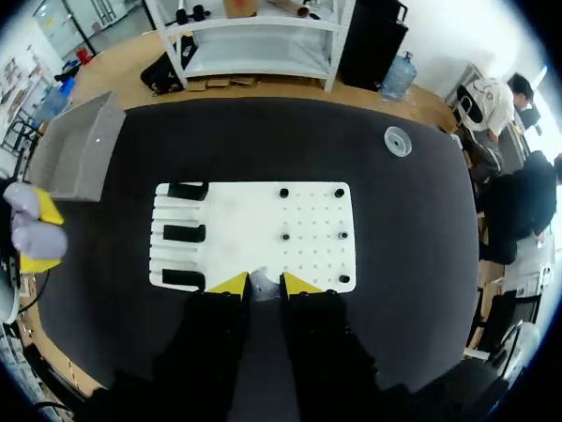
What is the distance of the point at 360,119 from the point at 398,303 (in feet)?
1.084

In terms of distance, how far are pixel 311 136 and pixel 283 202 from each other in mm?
125

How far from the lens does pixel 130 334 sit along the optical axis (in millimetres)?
211

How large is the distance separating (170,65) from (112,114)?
1.362 m

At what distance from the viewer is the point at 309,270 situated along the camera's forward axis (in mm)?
255

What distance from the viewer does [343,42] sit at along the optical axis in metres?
0.834

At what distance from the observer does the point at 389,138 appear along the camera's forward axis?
31.9 centimetres

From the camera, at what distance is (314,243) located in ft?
0.864

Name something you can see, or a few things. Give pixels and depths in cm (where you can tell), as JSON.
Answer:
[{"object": "board", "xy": [255, 218], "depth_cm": 26.7}, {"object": "small pale earbud", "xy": [261, 282]}, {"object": "clear disc", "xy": [395, 140]}]

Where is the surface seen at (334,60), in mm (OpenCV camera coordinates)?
(369, -984, 1000)

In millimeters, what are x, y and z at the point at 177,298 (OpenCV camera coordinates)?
(-146, 128, 238)

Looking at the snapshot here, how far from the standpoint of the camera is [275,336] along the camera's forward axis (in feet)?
0.775

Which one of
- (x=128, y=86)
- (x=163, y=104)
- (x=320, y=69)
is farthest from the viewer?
(x=128, y=86)

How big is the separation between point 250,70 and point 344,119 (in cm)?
119.1

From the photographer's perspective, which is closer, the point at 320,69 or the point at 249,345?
the point at 249,345

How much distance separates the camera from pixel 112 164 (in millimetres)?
279

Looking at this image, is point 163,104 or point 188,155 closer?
point 188,155

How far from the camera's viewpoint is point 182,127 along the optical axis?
0.303 m
